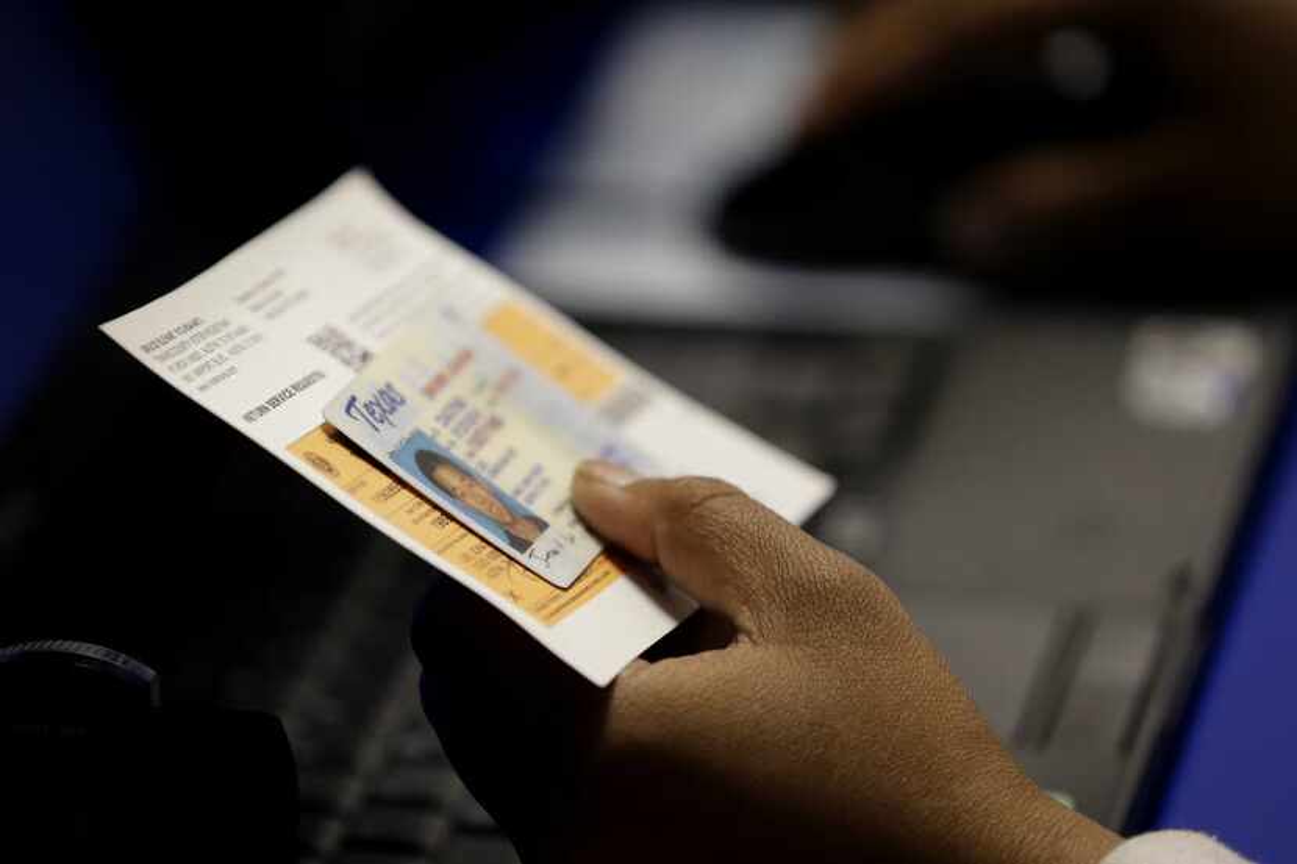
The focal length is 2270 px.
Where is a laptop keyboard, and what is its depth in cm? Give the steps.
Position in the image: (372, 616)
Edges: (302, 799), (907, 339)
Apparent span = sqrt((907 - 302)**2 + (799 - 339)**2) = 760 px
Real span ~ 17.5 cm
Distance from the camera = focal length * real span / apparent span = 2270 * 17.5 / 760 = 52.3 cm
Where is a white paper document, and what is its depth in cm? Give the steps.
Position in the image: (447, 414)
Edges: (197, 277), (797, 521)
Apparent span = sqrt((797 - 197)**2 + (521 - 277)**2) = 648 px
Real span ~ 12.9 cm
Distance from the camera = focal length * real span / apparent span = 2270 * 12.9 / 648 = 45.2 cm
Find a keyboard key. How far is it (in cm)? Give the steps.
Position in the image: (419, 786)
Edges: (374, 786), (466, 789)
Apparent span = sqrt((466 - 374)**2 + (789 - 786)**2) = 92 px
Real span ~ 2.0 cm
Distance from the camera = focal length * real span / apparent span = 2270 * 2.0 / 92 = 49.3 cm
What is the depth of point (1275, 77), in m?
0.666
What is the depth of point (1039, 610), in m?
0.558
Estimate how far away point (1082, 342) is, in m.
0.647
